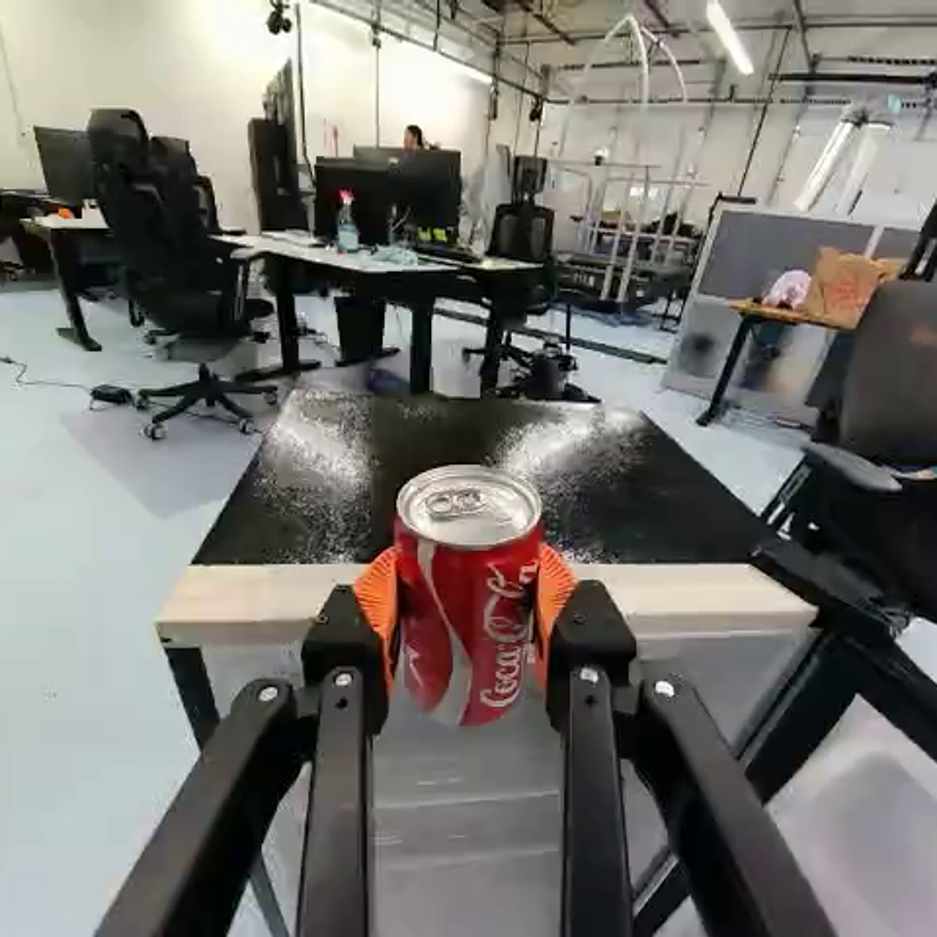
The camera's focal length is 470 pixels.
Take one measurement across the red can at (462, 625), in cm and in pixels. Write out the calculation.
Actual size ≈ 11.4 cm
Edges: (457, 722), (472, 465)
Size in pixels = sqrt((472 - 457)^2 + (722 - 465)^2) = 257 px
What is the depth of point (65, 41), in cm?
399.9
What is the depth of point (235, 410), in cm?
218.3
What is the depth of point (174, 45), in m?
4.499
